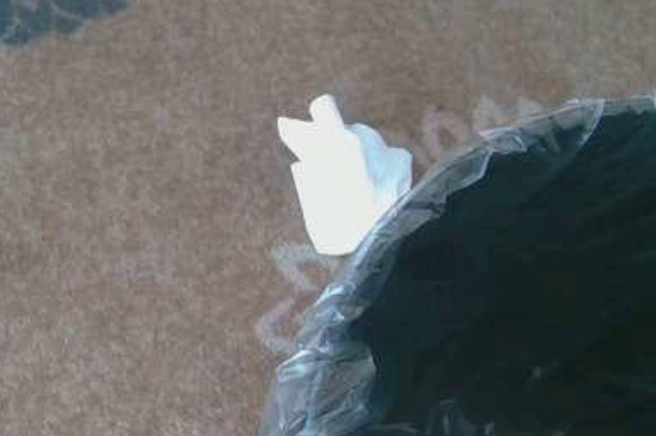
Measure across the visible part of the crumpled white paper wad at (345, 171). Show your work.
Physical size ≈ 9.2 cm
Edges: (295, 186), (411, 153)
Size in pixels = √((411 − 295)² + (186 − 153)²) = 121 px
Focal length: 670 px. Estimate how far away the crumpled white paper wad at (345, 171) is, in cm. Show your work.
Distance from the camera = focal length × physical size / size in pixels = 670 × 9.2 / 121 = 50.9 cm
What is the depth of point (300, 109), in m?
0.547
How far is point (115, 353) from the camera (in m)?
0.473
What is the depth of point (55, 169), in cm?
50.8
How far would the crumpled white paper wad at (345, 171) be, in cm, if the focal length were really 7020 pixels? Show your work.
Distance from the camera = focal length × physical size / size in pixels = 7020 × 9.2 / 121 = 533.8 cm
